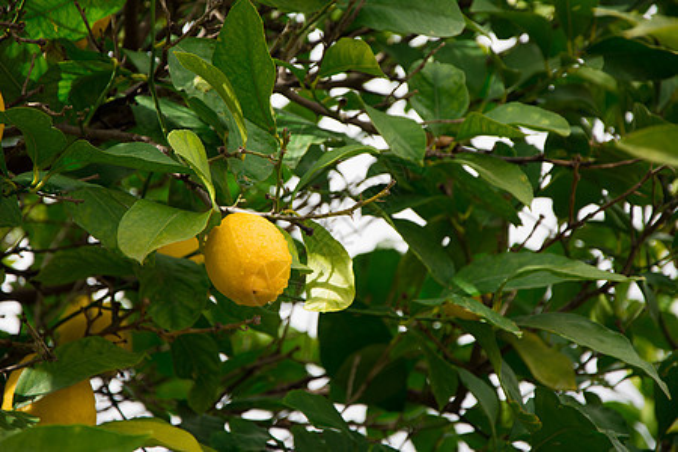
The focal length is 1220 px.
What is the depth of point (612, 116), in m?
1.16
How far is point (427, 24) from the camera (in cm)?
96.8
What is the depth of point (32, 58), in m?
0.95
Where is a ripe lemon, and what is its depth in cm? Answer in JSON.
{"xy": [247, 259], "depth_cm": 77.4}
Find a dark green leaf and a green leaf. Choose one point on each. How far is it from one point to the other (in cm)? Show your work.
Dark green leaf: at (592, 338), depth: about 92.7 cm
Green leaf: at (528, 271), depth: about 92.5 cm
Offset in the image plane: about 7.1 cm
Depth offset = 92.7 - 92.5 = 0.2 cm
Straight-line distance = sqrt(offset in the image plane^2 + depth offset^2) = sqrt(7.1^2 + 0.2^2) = 7.1 cm
